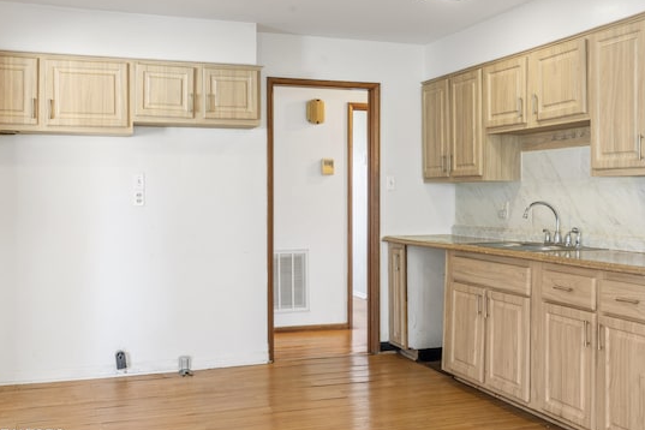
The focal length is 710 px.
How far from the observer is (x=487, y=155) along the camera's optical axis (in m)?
4.78

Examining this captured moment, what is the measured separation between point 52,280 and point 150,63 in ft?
5.09

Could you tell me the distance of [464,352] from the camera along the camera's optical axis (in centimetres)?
444

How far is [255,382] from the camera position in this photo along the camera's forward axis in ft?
15.2

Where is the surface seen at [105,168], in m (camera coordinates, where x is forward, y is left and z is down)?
(4.75, 1.44, -0.31)

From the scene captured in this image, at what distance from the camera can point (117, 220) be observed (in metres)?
4.80

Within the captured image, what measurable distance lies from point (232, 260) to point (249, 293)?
270mm

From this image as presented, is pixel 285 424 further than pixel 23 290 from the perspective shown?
No

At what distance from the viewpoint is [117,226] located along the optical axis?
4799 mm

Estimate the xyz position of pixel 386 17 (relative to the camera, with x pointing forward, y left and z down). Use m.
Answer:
(4.72, -0.43, -1.32)

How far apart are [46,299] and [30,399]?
67 centimetres

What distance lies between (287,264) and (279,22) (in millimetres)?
2357

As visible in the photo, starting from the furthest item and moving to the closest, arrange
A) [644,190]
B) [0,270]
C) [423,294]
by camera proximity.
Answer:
[423,294] → [0,270] → [644,190]

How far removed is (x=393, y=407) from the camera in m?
4.06

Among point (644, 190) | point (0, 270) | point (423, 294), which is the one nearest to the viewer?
point (644, 190)

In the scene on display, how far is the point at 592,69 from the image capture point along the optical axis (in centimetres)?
372

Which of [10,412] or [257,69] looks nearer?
[10,412]

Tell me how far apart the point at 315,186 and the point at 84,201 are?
2.31 meters

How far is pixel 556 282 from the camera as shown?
11.7ft

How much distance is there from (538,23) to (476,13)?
20.1 inches

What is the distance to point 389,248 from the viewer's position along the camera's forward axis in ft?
17.9

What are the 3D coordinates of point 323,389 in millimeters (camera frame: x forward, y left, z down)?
(4467, -8, 1093)

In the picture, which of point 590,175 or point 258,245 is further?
point 258,245
